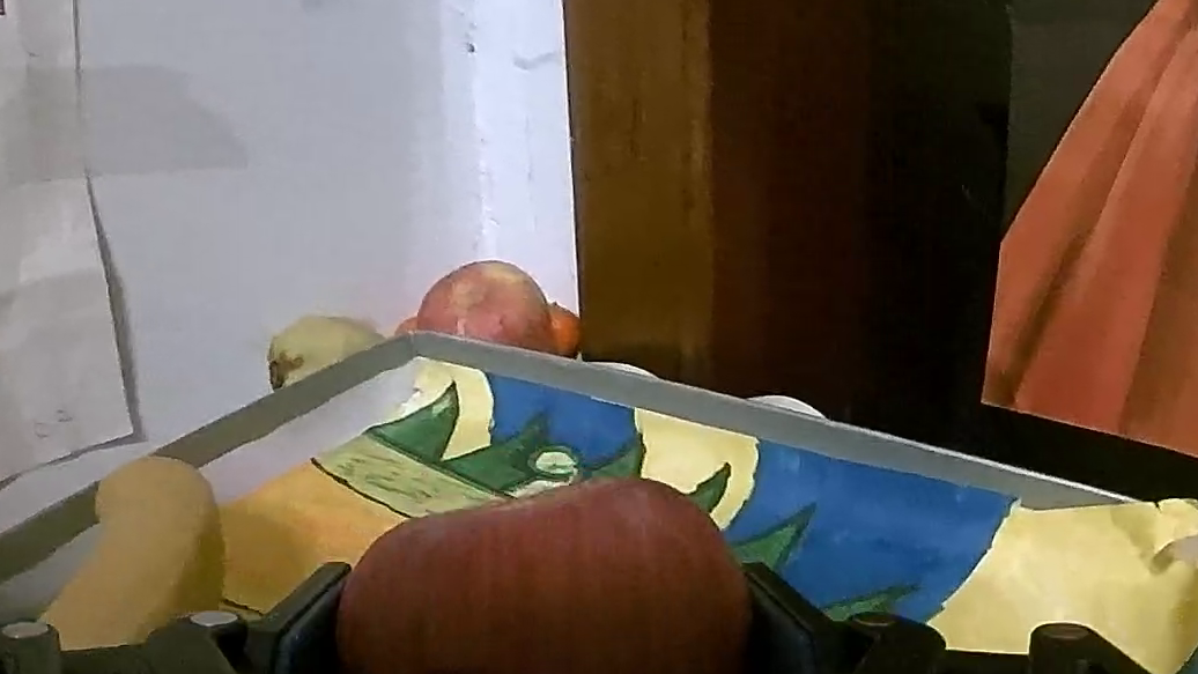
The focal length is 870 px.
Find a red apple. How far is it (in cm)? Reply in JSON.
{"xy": [552, 646], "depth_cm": 10.1}
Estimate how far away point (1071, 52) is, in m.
0.432
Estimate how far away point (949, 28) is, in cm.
47.7
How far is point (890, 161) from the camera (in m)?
0.540
